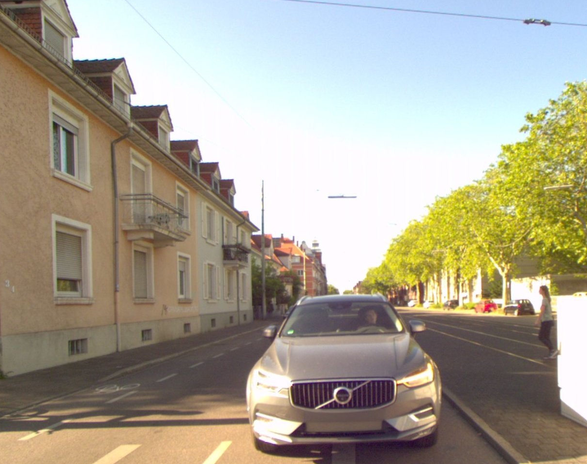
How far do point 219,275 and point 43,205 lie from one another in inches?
586

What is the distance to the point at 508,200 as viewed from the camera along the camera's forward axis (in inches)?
1070

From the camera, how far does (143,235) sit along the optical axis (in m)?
15.6

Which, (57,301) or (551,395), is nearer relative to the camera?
(551,395)

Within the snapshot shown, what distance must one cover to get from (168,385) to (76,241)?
19.3 ft

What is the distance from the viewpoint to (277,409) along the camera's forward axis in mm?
3672

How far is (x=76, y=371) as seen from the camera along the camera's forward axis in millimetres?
11158

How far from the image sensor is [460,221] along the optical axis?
4467 cm

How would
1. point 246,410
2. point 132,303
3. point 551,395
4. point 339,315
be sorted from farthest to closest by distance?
point 132,303
point 551,395
point 339,315
point 246,410

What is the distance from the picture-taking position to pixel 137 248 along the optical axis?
16.7m

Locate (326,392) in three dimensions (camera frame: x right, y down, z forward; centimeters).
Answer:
(29, 138, 362)

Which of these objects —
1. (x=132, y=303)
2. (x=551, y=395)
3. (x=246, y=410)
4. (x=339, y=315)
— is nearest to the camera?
(x=246, y=410)

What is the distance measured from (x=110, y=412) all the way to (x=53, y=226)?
6467 mm

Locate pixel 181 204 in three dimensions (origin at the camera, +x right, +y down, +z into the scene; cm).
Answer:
(-509, -112, 2162)

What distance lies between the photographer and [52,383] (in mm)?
9719

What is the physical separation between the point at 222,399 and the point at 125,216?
9506 millimetres

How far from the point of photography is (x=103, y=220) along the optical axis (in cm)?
1436

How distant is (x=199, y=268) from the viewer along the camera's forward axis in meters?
22.9

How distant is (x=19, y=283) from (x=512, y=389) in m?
10.6

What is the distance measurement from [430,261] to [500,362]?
201ft

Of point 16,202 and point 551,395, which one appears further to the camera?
point 16,202

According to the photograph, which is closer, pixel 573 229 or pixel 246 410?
pixel 246 410

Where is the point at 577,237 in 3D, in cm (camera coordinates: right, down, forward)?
(2219, 35, 3261)
